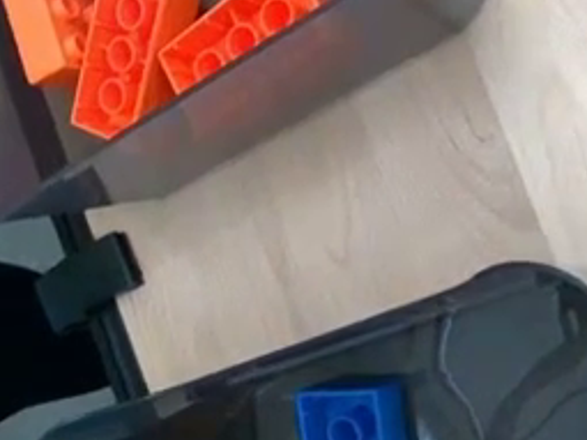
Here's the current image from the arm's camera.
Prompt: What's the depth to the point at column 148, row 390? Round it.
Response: 0.34 metres.

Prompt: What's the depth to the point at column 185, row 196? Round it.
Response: 0.32 metres.

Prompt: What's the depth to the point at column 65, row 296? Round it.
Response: 0.35 metres.

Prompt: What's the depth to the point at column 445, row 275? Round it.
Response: 0.26 metres.

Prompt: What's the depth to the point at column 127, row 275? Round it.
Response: 0.33 metres.

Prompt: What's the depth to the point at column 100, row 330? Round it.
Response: 0.34 metres.

